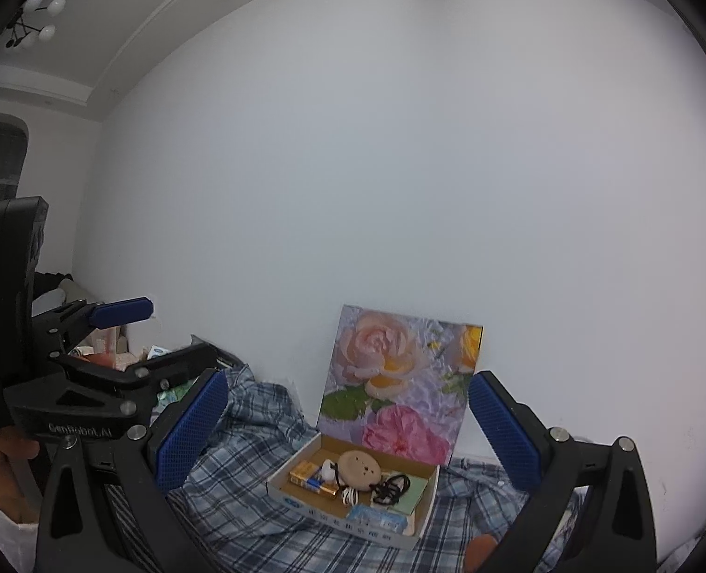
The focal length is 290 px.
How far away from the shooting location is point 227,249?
780mm

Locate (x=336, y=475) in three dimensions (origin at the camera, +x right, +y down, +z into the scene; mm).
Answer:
(-25, 300, 384)

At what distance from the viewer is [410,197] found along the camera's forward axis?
57.8cm

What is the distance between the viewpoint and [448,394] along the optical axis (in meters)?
0.491

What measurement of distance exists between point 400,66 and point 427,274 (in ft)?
1.809

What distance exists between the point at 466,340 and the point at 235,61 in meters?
1.272

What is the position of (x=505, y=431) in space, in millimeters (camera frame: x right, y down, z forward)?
(51, 48, 77)

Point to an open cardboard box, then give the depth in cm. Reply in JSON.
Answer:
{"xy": [342, 520], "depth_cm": 29.3}

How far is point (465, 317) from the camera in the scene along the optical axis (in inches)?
20.96

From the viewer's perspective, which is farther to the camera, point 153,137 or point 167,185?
point 153,137

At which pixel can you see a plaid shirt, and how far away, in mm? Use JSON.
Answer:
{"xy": [254, 504], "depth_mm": 317}

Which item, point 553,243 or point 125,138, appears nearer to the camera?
point 553,243

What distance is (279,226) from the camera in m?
0.706

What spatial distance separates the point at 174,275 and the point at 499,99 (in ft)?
3.726

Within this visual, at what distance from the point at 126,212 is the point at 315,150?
1174mm

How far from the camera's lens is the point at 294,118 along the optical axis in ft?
2.288

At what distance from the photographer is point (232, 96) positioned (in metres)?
0.809

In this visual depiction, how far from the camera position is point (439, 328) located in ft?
1.738

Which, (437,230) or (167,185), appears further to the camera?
(167,185)
